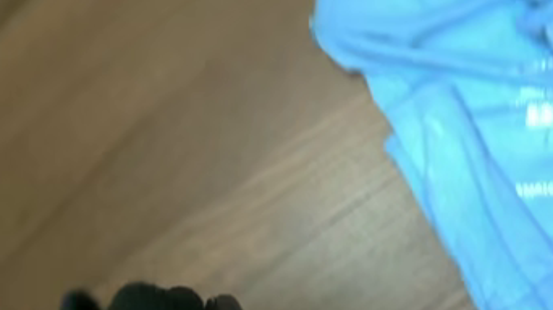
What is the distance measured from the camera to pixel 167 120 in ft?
1.710

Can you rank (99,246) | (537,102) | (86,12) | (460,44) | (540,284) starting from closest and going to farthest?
(540,284) → (537,102) → (460,44) → (99,246) → (86,12)

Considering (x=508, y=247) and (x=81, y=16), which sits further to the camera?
(x=81, y=16)

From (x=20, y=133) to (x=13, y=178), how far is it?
0.055 m

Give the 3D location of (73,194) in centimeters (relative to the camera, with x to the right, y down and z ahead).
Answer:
(-21.7, 4.3, 53.9)

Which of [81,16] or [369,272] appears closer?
[369,272]

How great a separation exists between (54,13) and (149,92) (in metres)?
0.194

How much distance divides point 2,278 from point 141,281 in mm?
182

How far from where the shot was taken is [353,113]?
0.461 meters

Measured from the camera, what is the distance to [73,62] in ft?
1.906

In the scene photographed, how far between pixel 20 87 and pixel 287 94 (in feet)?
1.123

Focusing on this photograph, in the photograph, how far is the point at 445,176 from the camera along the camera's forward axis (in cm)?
40.9

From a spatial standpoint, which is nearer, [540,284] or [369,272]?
[540,284]

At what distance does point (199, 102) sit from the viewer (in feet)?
1.684

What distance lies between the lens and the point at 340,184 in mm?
451

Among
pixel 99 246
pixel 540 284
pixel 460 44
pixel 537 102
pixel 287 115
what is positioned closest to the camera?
pixel 540 284

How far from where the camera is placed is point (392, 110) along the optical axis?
0.439 meters

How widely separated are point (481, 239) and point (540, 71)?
5.22 inches

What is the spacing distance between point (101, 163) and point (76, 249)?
0.092 metres

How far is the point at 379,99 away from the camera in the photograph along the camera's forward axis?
17.72 inches

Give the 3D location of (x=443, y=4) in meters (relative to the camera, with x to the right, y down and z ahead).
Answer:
(0.136, -0.125, 0.449)

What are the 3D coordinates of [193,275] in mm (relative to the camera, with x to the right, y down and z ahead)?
(-76, 109, 475)

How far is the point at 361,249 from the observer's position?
43.5cm
